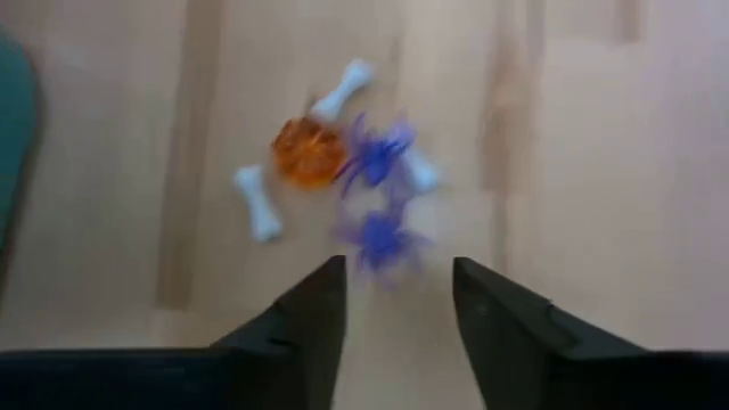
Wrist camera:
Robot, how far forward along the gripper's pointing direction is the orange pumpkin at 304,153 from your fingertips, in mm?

27 mm.

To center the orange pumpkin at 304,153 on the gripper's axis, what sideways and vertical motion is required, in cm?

Left: 3.2 cm / up: 3.0 cm.

